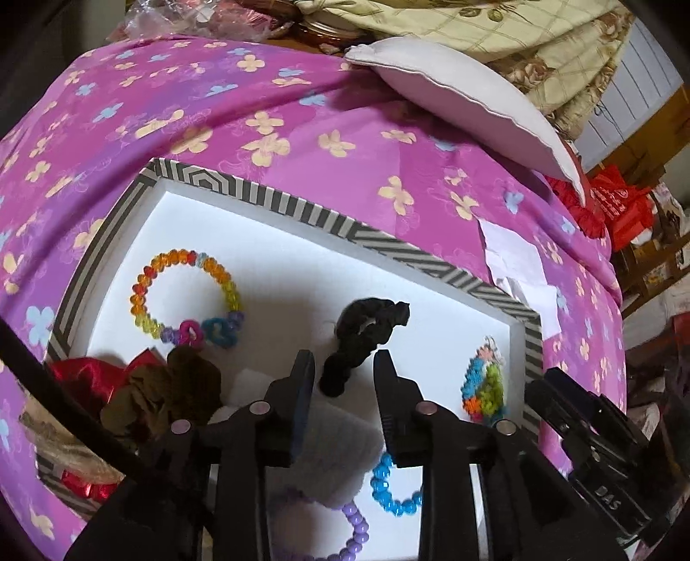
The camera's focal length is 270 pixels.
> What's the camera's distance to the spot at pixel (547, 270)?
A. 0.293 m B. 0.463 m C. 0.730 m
A.
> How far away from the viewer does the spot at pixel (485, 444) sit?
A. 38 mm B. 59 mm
B.
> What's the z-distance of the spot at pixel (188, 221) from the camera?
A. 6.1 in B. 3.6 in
A.
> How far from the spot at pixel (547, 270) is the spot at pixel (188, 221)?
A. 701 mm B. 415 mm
B.
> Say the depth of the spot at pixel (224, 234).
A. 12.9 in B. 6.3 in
B.
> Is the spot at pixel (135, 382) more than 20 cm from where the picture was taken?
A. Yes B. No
B.
